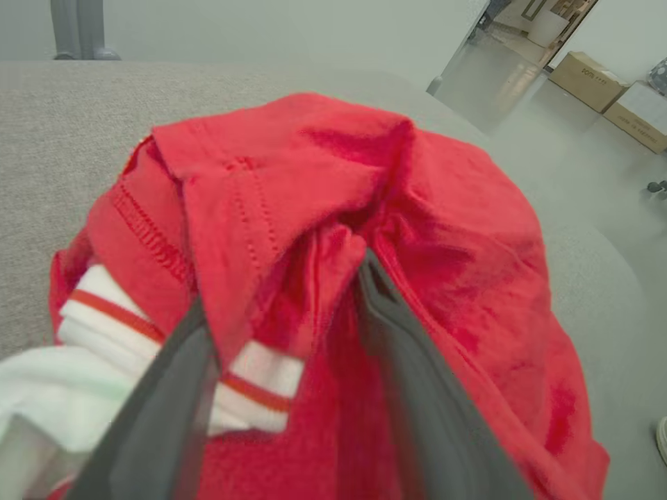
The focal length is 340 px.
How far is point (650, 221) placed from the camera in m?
1.648

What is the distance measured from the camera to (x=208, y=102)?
0.228m

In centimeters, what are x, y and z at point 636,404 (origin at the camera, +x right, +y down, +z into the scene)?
(66.4, 34.0, 80.8)

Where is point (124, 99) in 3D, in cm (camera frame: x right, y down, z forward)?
(-13.1, -9.5, 19.5)

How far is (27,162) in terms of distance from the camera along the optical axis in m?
0.143

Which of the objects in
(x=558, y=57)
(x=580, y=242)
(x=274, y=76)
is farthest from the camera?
(x=558, y=57)

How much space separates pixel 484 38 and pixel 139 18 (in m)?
3.362

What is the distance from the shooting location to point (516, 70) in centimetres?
263.4

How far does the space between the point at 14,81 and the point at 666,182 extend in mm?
2553

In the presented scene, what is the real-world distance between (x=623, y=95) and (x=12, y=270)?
3409 millimetres

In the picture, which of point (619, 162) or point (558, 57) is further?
point (558, 57)

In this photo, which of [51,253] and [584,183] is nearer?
[51,253]

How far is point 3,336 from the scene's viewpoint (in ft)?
0.337

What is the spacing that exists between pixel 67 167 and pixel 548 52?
4.274 metres

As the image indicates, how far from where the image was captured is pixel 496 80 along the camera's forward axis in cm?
228.4

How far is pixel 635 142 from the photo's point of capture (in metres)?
2.501

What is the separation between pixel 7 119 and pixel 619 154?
109.61 inches

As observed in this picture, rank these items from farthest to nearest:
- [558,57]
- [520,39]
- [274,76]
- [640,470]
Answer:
[520,39], [558,57], [640,470], [274,76]

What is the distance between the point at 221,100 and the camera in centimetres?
23.9

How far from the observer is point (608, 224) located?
143.5 cm

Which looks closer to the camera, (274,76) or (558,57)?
(274,76)

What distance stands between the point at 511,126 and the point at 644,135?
1489 mm

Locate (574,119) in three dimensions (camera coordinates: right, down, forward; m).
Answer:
(1.525, -0.831, 2.294)
